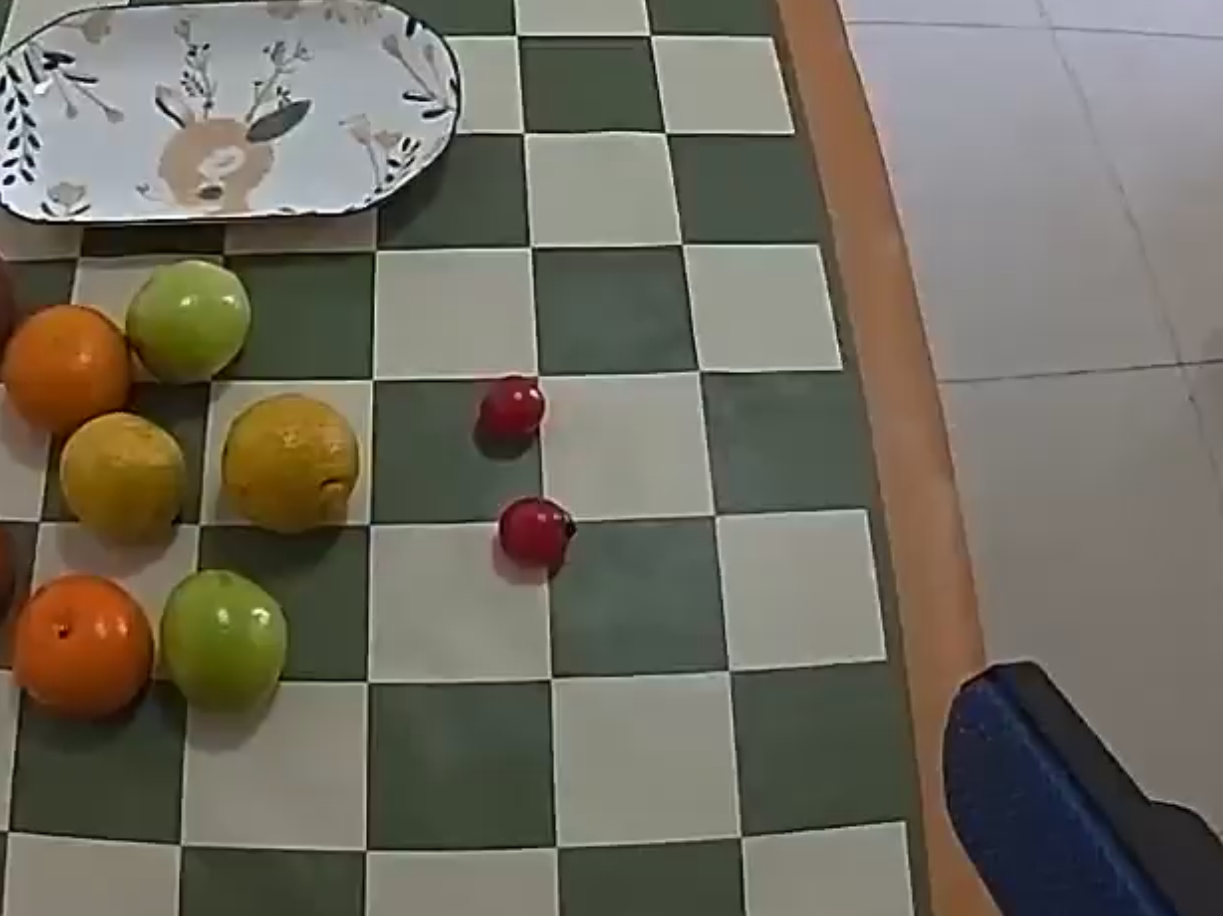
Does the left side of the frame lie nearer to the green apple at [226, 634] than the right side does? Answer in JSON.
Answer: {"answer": "yes"}
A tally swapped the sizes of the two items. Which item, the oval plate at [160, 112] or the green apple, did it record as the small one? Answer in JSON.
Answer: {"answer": "the oval plate"}
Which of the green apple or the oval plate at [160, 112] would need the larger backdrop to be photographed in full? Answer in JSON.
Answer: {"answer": "the oval plate"}
